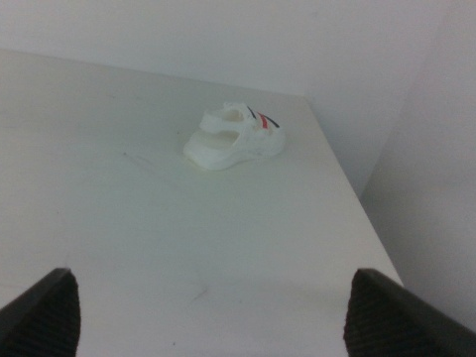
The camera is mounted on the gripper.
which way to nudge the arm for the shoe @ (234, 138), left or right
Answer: Right.
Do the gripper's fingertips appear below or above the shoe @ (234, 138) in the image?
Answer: Below.
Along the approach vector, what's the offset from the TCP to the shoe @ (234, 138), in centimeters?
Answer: 36.4cm.
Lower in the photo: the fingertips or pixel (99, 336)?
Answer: Pixel (99, 336).
